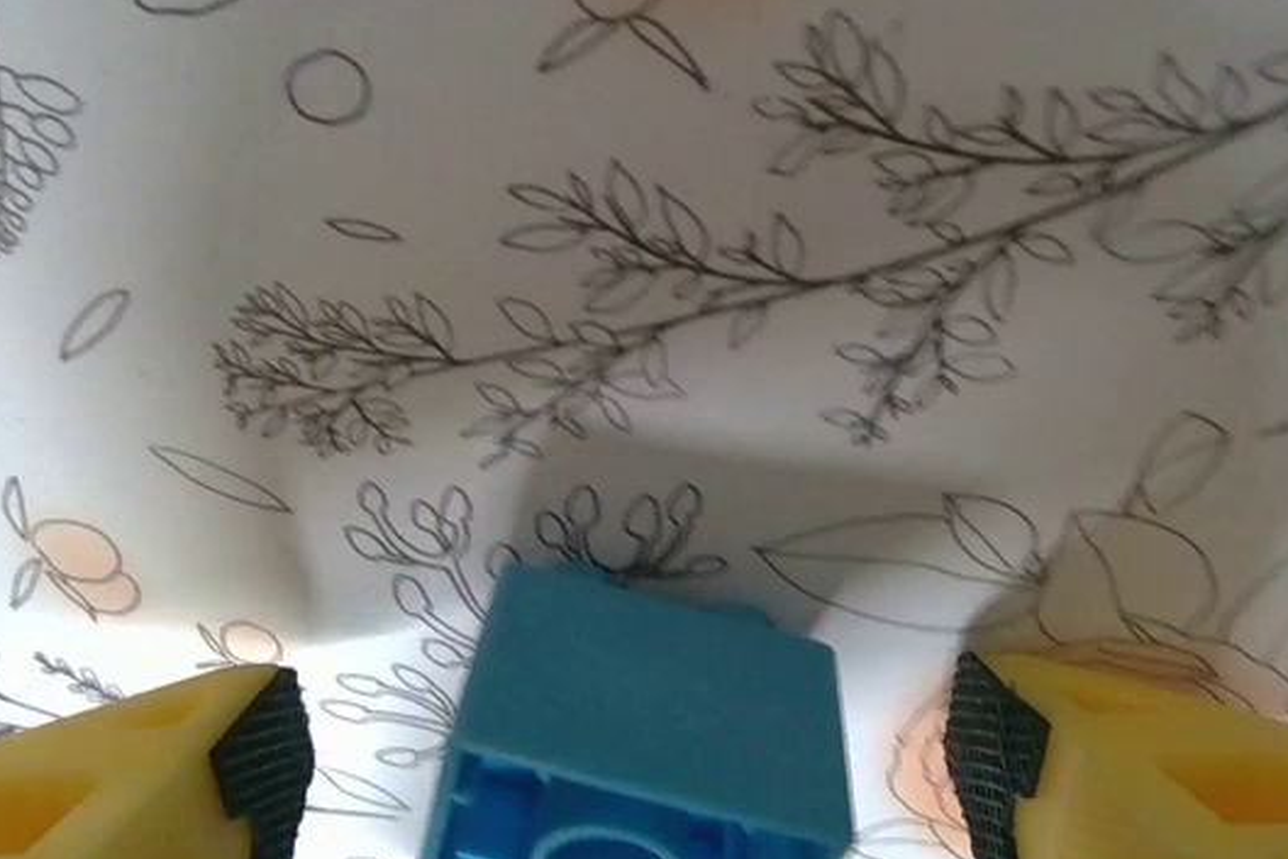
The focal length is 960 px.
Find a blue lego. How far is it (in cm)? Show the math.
Pixel: (645, 767)
Opposite edges: (450, 745), (842, 745)
Apparent span = 842 - 450 = 392 px
Real span ≈ 3.1 cm
Depth = focal length * real span / apparent span = 960 * 3.1 / 392 = 7.6 cm
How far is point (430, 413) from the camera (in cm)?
8.4
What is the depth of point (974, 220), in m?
0.070
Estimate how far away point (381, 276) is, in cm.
7.8
